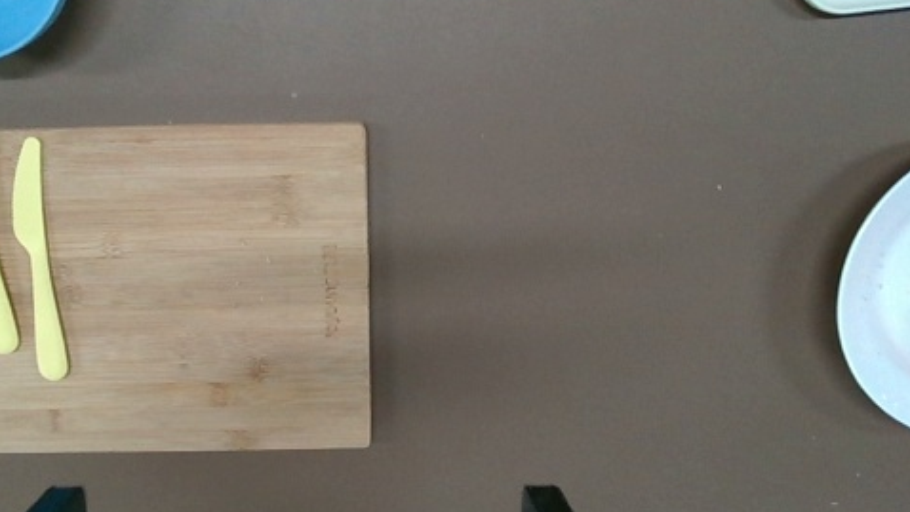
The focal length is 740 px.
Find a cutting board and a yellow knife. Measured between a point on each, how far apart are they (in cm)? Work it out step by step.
Cutting board: pixel (208, 244), depth ≈ 52.0 cm
Yellow knife: pixel (27, 187), depth ≈ 51.0 cm
Difference in the image plane ≈ 13.0 cm
Depth difference = 52.0 - 51.0 = 1.0 cm
Distance = √(difference in the image plane² + depth difference²) = √(13.0² + 1.0²) = 13.0 cm
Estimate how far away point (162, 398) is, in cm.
54.1
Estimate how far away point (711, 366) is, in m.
0.55
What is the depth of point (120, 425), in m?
0.55
